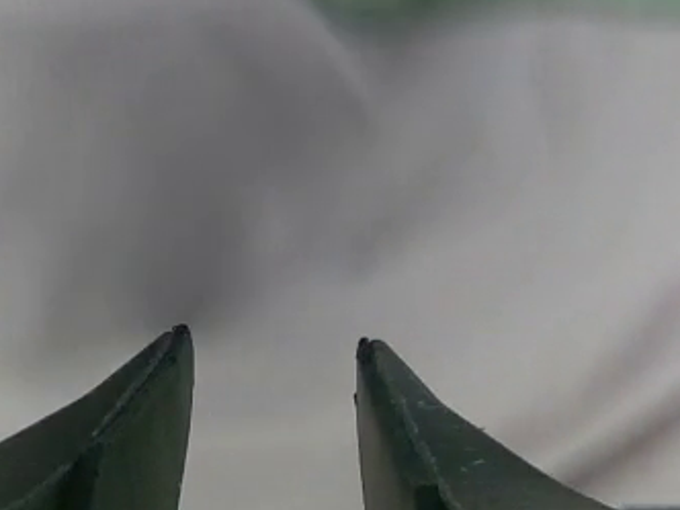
**Question:** Range to the point at (551, 443)?
A. 25.5 centimeters
B. 38.0 centimeters
**Answer:** A

**Question:** What distance is the point at (298, 197) from the camera at?
A. 11.5 centimeters
B. 7.9 centimeters
C. 5.5 centimeters
D. 16.5 centimeters
**Answer:** D

**Question:** What's the depth of the point at (519, 41) in this frame?
A. 47.3 centimeters
B. 16.1 centimeters
C. 81.0 centimeters
D. 27.6 centimeters
**Answer:** B

**Question:** What's the distance to the point at (535, 144) from the camera position?
A. 3.4 centimeters
B. 10.2 centimeters
C. 17.9 centimeters
D. 5.9 centimeters
**Answer:** C

**Question:** depth of the point at (257, 457)
A. 21.1 centimeters
B. 14.3 centimeters
**Answer:** A

**Question:** Estimate how far from the lens the point at (627, 420) is.
A. 26.2 centimeters
B. 11.8 centimeters
C. 17.6 centimeters
D. 39.1 centimeters
**Answer:** A

